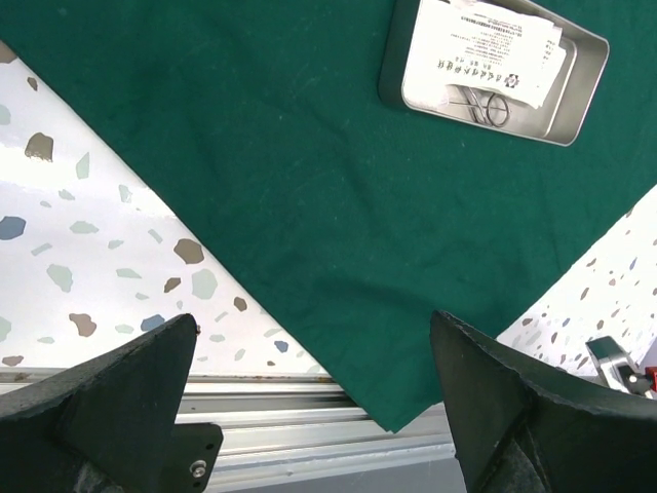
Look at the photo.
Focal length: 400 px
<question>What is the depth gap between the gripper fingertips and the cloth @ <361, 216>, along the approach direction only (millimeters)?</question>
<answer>150</answer>
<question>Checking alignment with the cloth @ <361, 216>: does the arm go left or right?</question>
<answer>right</answer>
